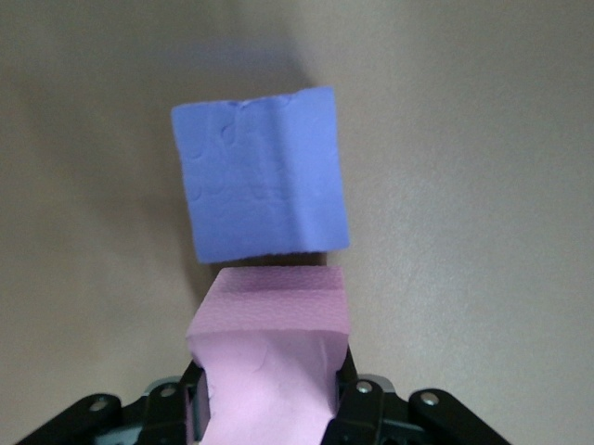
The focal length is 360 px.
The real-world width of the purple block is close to 5.5 cm.
